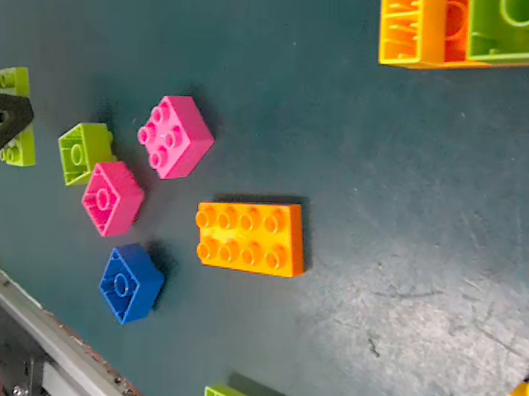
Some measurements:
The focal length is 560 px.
How much is the width of the orange brick at (252, 238)?
Answer:
3.1 cm
